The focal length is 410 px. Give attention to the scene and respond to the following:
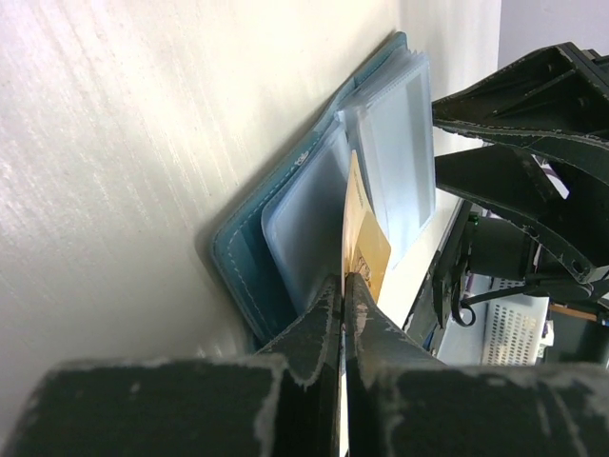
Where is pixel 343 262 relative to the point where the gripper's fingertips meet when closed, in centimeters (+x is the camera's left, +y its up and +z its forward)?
(0.1, 0.8, -1.5)

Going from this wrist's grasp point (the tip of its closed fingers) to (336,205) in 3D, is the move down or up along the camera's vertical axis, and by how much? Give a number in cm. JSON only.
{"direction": "up", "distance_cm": 2.8}

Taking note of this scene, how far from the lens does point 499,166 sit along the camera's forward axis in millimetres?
249

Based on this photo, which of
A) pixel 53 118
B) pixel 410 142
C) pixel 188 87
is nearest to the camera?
pixel 53 118

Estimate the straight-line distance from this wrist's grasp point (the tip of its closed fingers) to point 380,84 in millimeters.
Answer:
85

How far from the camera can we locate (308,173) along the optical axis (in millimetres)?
135

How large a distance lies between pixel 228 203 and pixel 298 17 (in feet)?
0.22

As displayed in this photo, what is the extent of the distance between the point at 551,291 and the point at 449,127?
241 millimetres

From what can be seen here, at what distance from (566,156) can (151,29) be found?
0.18 meters

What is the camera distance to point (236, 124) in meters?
0.12

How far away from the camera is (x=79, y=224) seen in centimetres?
8.5

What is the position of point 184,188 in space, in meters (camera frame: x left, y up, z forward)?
(0.029, 0.010, 0.105)

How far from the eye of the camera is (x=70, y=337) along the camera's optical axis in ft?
0.28

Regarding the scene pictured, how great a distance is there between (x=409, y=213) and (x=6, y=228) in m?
0.17

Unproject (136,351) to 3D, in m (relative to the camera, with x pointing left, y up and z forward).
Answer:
(0.039, -0.029, 0.100)

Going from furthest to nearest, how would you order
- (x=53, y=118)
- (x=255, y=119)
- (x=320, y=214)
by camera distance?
(x=320, y=214) > (x=255, y=119) > (x=53, y=118)

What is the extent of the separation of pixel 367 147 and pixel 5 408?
0.443 ft

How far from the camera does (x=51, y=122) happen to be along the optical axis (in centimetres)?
7.8

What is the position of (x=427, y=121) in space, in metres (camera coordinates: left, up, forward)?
(-0.061, 0.053, 0.199)

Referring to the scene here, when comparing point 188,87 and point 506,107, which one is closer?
point 188,87

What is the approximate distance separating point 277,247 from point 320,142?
4.5 cm

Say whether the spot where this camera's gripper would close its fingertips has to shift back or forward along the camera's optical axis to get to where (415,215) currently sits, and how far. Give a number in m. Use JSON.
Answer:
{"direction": "forward", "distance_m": 0.069}

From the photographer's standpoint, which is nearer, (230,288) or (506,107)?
(230,288)

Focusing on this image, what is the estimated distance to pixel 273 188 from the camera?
130 mm

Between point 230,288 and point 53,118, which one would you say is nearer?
point 53,118

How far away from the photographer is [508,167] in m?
0.25

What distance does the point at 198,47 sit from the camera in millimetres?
102
